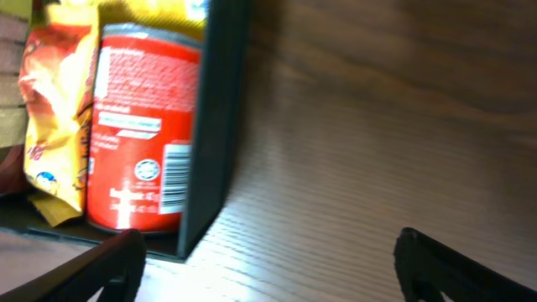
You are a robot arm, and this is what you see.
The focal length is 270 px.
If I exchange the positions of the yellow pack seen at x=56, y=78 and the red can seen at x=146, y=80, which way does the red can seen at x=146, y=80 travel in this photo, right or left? left
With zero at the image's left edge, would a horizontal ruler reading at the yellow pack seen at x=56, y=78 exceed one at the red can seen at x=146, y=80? no
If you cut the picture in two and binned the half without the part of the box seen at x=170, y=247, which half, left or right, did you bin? right
